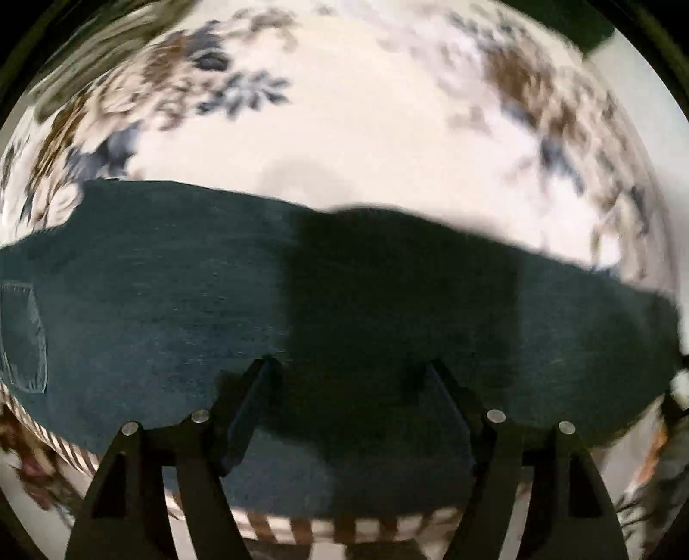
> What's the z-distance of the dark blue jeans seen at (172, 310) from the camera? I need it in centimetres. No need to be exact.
Approximately 13 cm.
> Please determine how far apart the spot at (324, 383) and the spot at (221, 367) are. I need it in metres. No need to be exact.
Approximately 0.06 m.
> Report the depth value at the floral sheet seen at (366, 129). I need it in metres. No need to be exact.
Approximately 0.14 m.
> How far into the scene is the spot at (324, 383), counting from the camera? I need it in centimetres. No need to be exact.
Approximately 13 cm.
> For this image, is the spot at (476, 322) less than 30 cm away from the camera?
Yes.
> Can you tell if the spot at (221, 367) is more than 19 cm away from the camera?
No.
